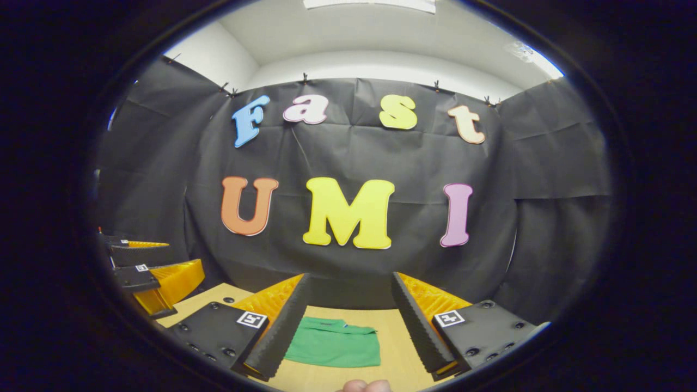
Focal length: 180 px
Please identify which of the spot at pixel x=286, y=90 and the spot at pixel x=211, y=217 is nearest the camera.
The spot at pixel x=211, y=217, I think.

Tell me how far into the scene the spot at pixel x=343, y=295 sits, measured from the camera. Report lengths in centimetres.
About 63.9 centimetres.

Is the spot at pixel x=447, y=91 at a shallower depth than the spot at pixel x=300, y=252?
No.

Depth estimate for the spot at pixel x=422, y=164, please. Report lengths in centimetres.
About 72.1 centimetres.

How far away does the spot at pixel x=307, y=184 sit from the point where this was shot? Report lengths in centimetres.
The spot at pixel x=307, y=184 sits about 71.3 centimetres away.

